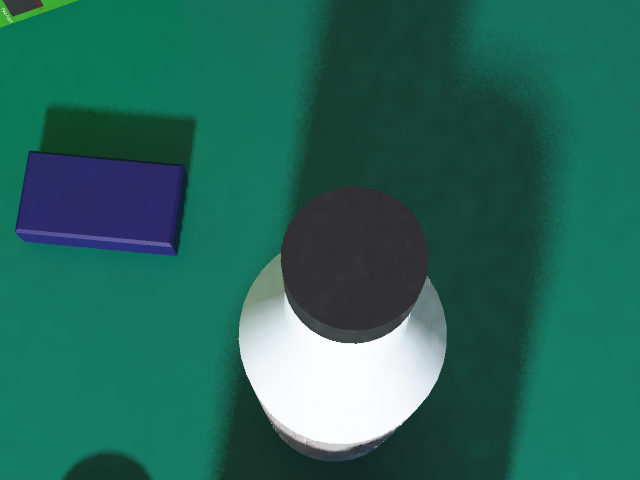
### Now determine: the bottle at pixel (344, 325) or the block at pixel (102, 203), which is farther from the camera?
The block

### camera to the point at (165, 253) distance pls
Roughly is fine. Say it as you would aloud.
Four hundred forty-six millimetres

### Range to the point at (155, 244)? Roughly is fine. Say it as you would aloud.
Four hundred thirty-three millimetres

### Is distance camera to the point at (295, 414) smaller than 600 millimetres?
Yes

### I need to know: is the point at (239, 450) over 200 millimetres from the camera?
Yes

### For this image, determine the depth of the point at (370, 121). Roughly is fine. Say it as you would aloud.
Four hundred sixty-six millimetres

### Estimate the distance that separates the block at pixel (102, 203) and the point at (68, 195). Roughly is fine. Say it as you would aloud.
Fifteen millimetres

